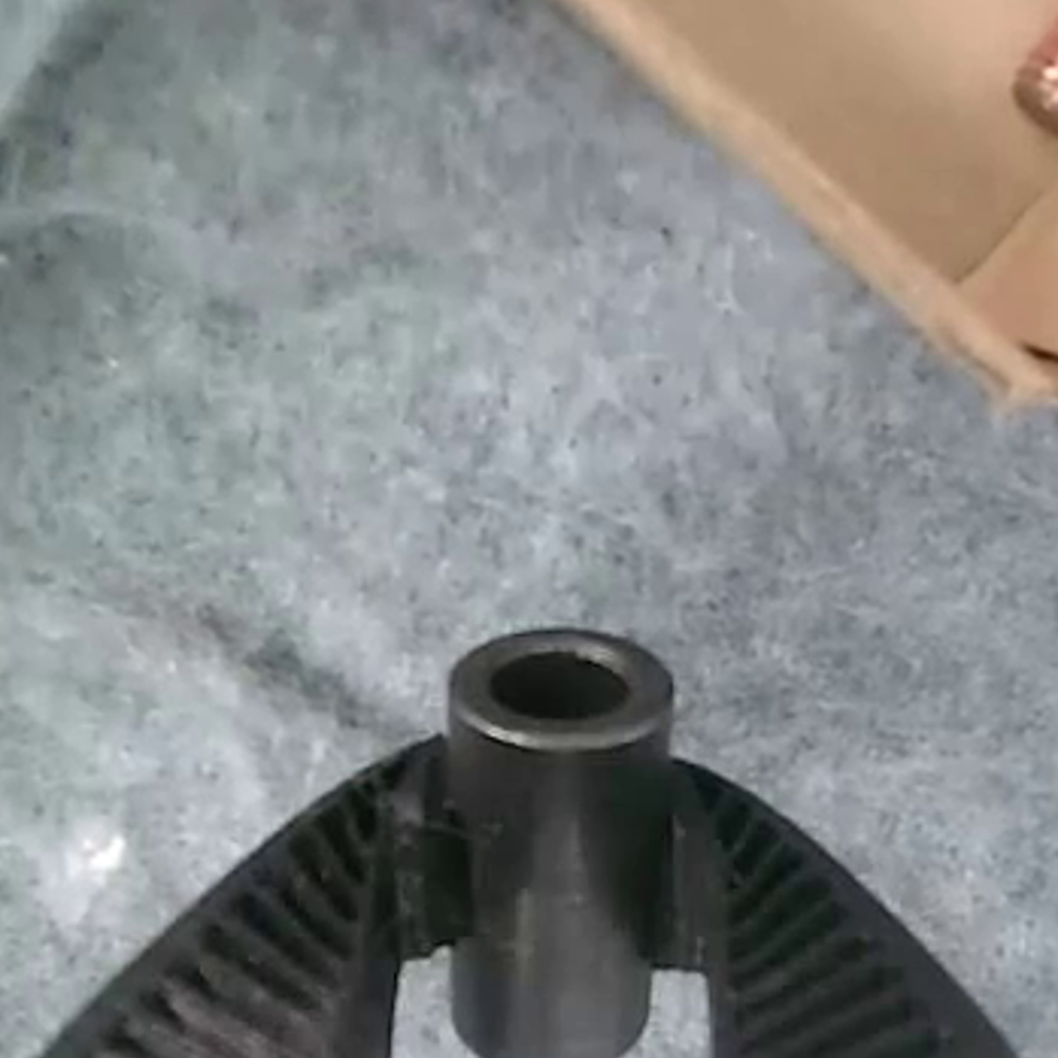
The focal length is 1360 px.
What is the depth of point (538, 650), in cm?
12.1
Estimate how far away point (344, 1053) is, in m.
0.090
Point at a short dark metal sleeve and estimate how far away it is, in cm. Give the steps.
Location: (562, 695)
Edge pixels: (471, 853), (662, 853)
Size in pixels = 662 − 471 = 191 px
Real size ≈ 1.6 cm
Distance from the camera = focal length × real size ÷ size in pixels = 1360 × 1.6 ÷ 191 = 11.4 cm
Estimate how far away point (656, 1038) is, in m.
0.155
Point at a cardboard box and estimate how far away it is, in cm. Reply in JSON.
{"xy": [838, 4], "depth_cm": 13.8}
